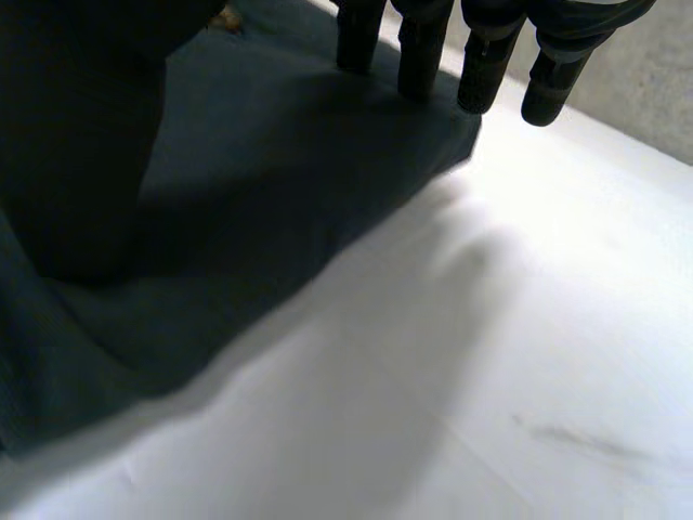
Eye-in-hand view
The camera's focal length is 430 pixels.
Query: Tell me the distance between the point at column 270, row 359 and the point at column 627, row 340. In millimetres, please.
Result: Best guess: 161 mm.
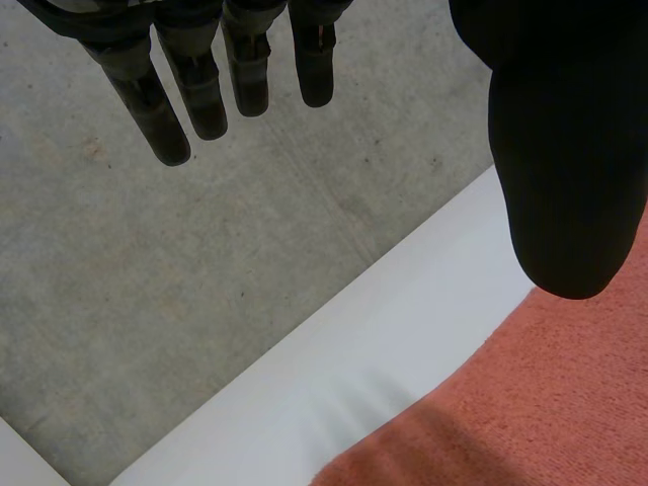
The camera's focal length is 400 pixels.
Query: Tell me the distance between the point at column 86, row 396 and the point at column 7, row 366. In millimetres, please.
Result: Best guess: 112 mm.
